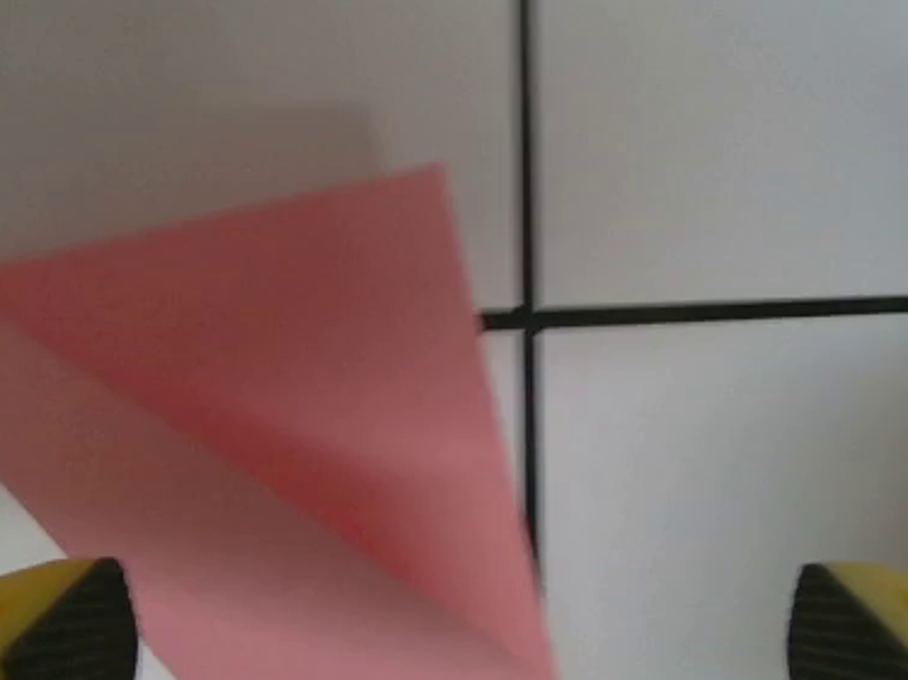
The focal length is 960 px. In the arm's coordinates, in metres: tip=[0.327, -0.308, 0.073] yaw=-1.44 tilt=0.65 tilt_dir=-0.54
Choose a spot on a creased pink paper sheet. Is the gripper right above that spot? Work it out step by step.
Creased pink paper sheet: pixel (236, 405)
Where the gripper would land: (288, 486)
Error right in the image ≈ -0.008 m
Error up in the image ≈ 0.013 m
Image right, in the arm's axes = (cos(yaw), sin(yaw)) = (cos(-1.44), sin(-1.44)) = (0.130, -0.991)
Image up, in the arm's axes = (-sin(yaw), cos(yaw)) = (0.991, 0.130)
Move = error right · image right + error up · image up = -0.008 · (0.130, -0.991) + 0.013 · (0.991, 0.130) = (0.012, 0.010) m
New position = tip + move = (0.327, -0.308) + (0.012, 0.010) = (0.339, -0.298) m
Length of the move = √(0.012² + 0.010²) = 0.016 m
Lined up (within 0.02 m)? 0.016 < 0.02, so yes
